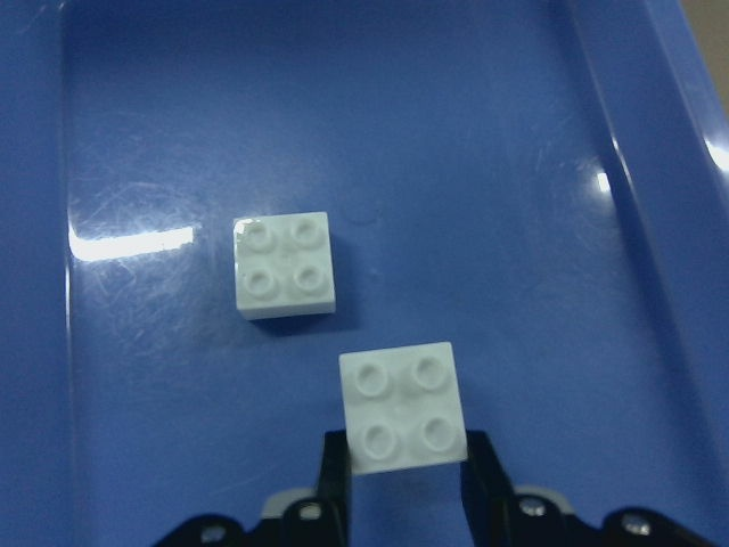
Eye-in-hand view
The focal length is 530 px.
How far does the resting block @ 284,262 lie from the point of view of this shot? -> It's about 17.2 cm away.
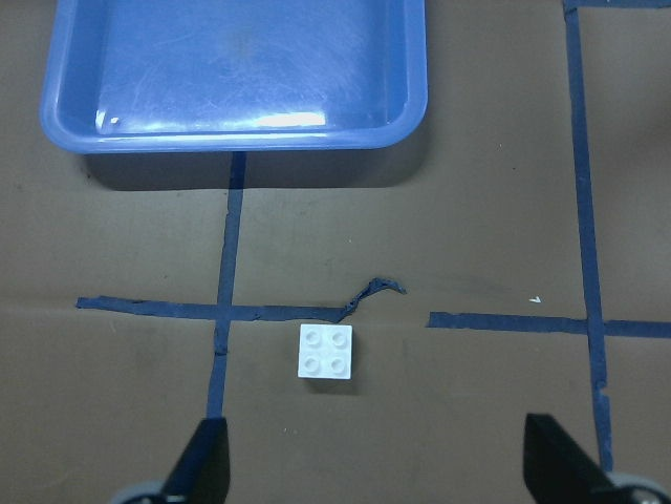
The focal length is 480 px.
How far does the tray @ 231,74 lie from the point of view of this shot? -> It's about 36.3 cm away.
